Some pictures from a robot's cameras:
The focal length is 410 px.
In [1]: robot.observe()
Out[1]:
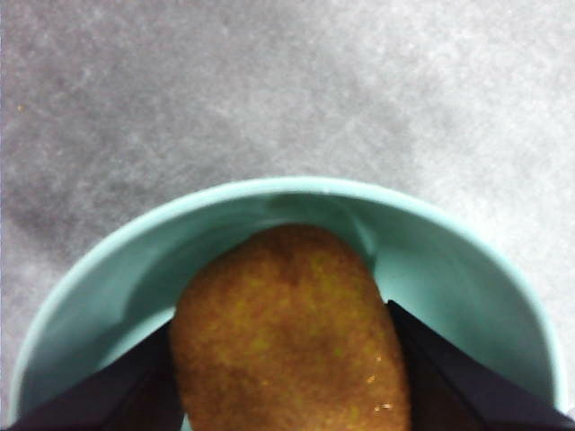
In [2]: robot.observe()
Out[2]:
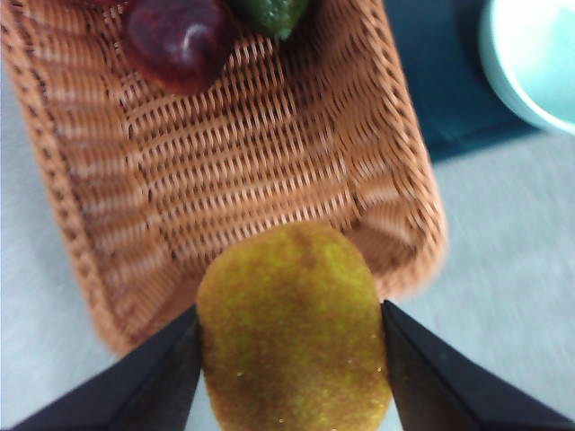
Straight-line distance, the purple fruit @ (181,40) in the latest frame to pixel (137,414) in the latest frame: seven inches.
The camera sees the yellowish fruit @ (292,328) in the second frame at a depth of four inches.
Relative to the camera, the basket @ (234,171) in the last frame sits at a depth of eleven inches.
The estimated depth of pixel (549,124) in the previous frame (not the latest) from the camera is five inches.
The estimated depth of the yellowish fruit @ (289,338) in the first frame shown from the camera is three inches.
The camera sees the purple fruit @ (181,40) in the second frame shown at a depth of eight inches.
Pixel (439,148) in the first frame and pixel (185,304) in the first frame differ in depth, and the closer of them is pixel (185,304) in the first frame.
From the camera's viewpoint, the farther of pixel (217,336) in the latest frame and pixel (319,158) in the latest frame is pixel (319,158) in the latest frame.
